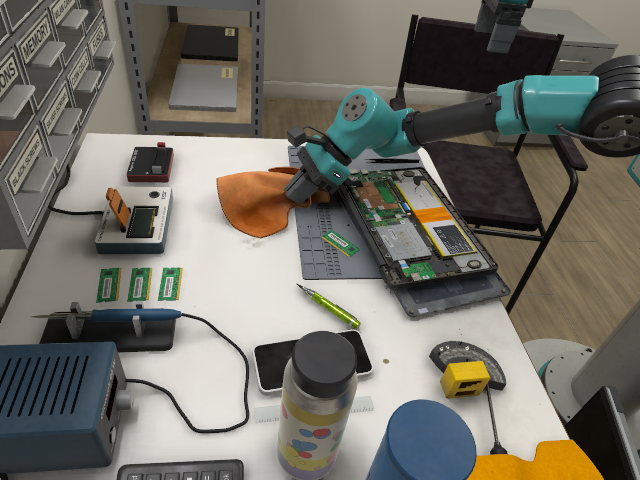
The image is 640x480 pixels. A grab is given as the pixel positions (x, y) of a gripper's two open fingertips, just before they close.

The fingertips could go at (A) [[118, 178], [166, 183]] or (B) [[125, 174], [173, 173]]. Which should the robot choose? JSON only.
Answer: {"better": "B", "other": "slips"}

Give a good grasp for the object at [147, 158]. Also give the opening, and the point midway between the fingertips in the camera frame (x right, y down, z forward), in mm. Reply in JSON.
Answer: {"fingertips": [[127, 163], [174, 166]], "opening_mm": 90, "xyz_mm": [-335, -148, 957]}

